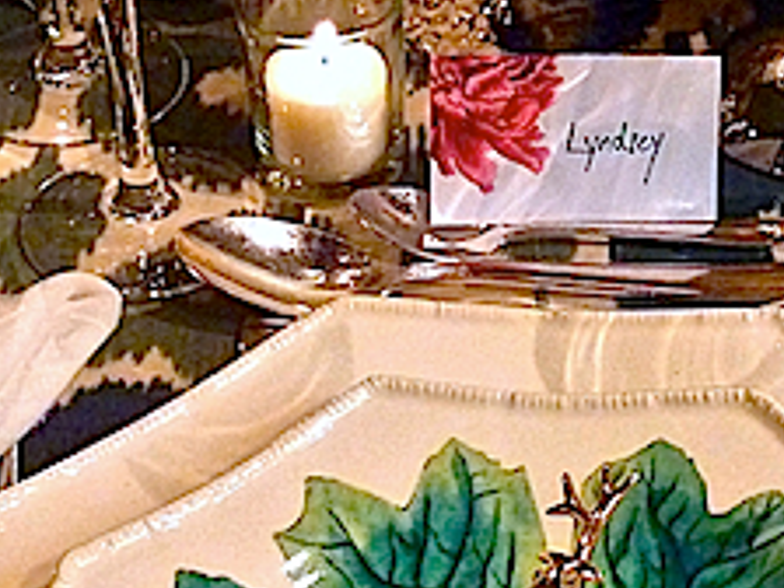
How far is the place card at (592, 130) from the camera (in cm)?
62.5
